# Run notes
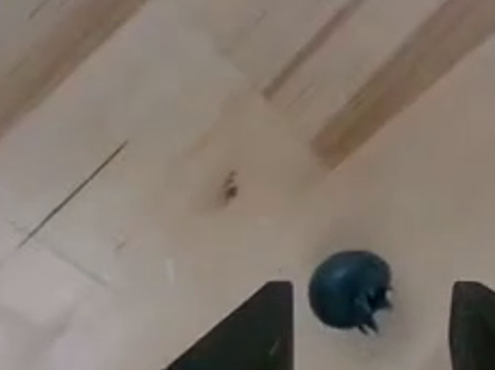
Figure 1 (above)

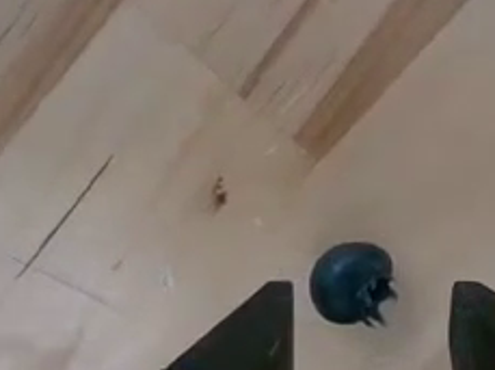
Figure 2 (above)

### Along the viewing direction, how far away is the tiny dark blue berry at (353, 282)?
123 mm

